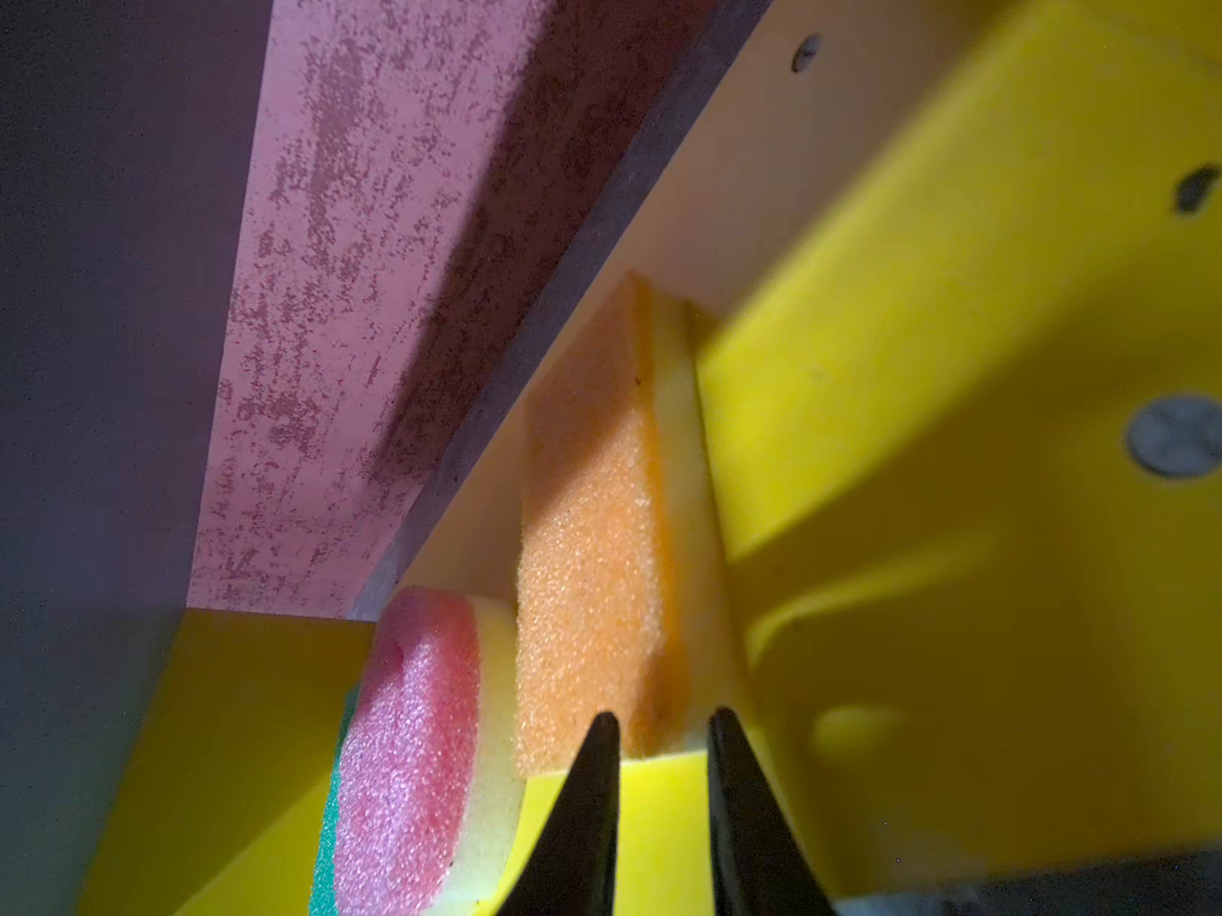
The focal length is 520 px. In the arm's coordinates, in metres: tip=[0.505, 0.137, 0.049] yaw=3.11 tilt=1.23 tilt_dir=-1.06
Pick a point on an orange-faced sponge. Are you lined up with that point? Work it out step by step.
Orange-faced sponge: at (626, 643)
Going straight down, the gripper lands at: (665, 735)
Gap right in the image: about -0.011 m
Gap up in the image: about 0.016 m
Image right, in the arm's axes = (cos(yaw), sin(yaw)) = (cos(3.11), sin(3.11)) = (-1.000, 0.032)
Image up, in the arm's axes = (-sin(yaw), cos(yaw)) = (-0.032, -1.000)
Move = gap right * image right + gap up * image up = -0.011 * (-1.000, 0.032) + 0.016 * (-0.032, -1.000) = (0.010, -0.016) m
New position = tip + move = (0.505, 0.137) + (0.010, -0.016) = (0.515, 0.121) m
Length of the move = sqrt(0.010^2 + (-0.016)^2) = 0.019 m
Lined up (within 0.02 m)? 0.019 < 0.02, so yes
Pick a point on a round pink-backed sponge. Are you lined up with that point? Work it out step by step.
Round pink-backed sponge: at (410, 747)
Going straight down, the gripper lands at: (665, 735)
Gap right in the image: about -0.100 m
Gap up in the image: about -0.004 m
Image right, in the arm's axes = (cos(yaw), sin(yaw)) = (cos(3.11), sin(3.11)) = (-1.000, 0.032)
Image up, in the arm's axes = (-sin(yaw), cos(yaw)) = (-0.032, -1.000)
Move = gap right * image right + gap up * image up = -0.100 * (-1.000, 0.032) + (-0.004) * (-0.032, -1.000) = (0.100, 0.001) m
New position = tip + move = (0.505, 0.137) + (0.100, 0.001) = (0.605, 0.138) m
Length of the move = sqrt(0.100^2 + 0.001^2) = 0.100 m
Lined up (within 0.02 m)? 0.100 >= 0.02, so no
